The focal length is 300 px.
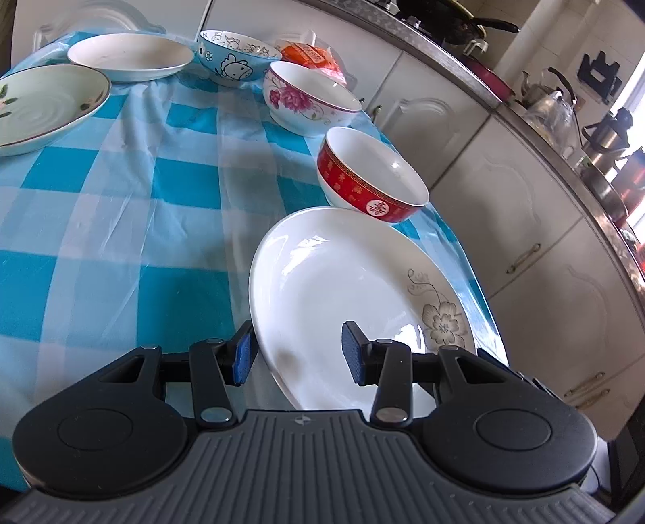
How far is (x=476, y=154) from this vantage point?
75.2 centimetres

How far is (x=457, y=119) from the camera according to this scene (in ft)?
2.29

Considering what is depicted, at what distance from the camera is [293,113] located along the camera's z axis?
0.30 m

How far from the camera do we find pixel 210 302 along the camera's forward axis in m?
0.17

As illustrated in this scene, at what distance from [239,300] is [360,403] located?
0.09 meters

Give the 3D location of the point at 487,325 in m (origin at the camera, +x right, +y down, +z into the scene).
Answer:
(0.181, 0.073, 0.256)

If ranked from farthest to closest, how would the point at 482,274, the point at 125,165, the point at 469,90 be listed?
the point at 482,274
the point at 469,90
the point at 125,165

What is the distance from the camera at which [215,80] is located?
1.123 ft

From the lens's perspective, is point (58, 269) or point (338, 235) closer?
point (58, 269)

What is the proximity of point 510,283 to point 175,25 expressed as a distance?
37.90 inches

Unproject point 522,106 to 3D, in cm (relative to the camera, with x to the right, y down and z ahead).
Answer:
(72.2, -49.3, 72.0)

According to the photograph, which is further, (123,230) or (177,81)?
(177,81)

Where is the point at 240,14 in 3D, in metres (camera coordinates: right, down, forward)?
(-0.116, -0.411, 0.384)

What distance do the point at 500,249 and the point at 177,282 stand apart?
2.613 ft

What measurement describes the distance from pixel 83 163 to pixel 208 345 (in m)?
0.20

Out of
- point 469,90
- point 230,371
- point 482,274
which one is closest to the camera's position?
point 230,371

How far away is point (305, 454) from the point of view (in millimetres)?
48

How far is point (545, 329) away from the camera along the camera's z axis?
1.895 feet

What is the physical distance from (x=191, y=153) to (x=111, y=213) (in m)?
0.10

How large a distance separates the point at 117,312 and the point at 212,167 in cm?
15.1

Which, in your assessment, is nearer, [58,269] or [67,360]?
[67,360]

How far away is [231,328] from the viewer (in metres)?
0.16

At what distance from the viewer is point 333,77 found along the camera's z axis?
0.41m
